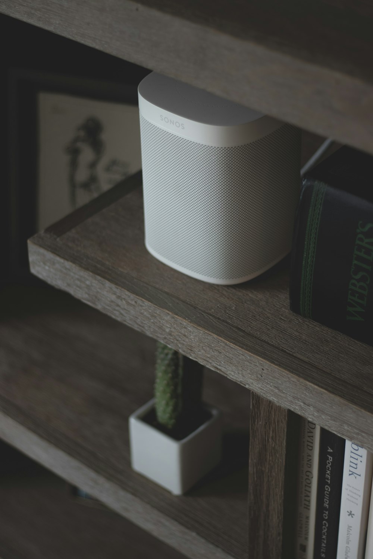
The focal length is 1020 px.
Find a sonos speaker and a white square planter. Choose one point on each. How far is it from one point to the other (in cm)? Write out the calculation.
Sonos speaker: at (216, 183), depth: about 75.7 cm
White square planter: at (174, 452), depth: about 97.1 cm
Gap across the image: about 24.0 cm
Depth gap = 97.1 - 75.7 = 21.4 cm
Total distance = sqrt(gap across the image^2 + depth gap^2) = sqrt(24.0^2 + 21.4^2) = 32.2 cm
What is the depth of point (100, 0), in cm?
67.8
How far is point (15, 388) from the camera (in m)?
1.115
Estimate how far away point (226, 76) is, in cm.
64.5
